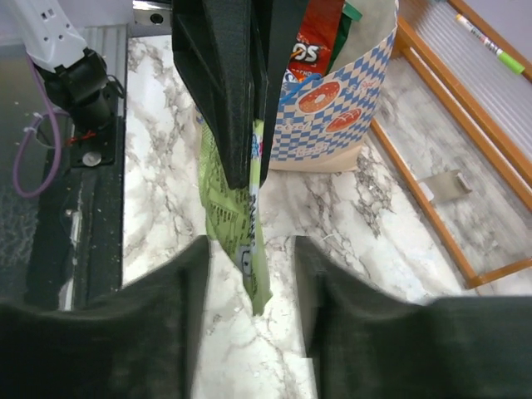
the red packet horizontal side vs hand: right
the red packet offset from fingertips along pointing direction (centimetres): 42.3
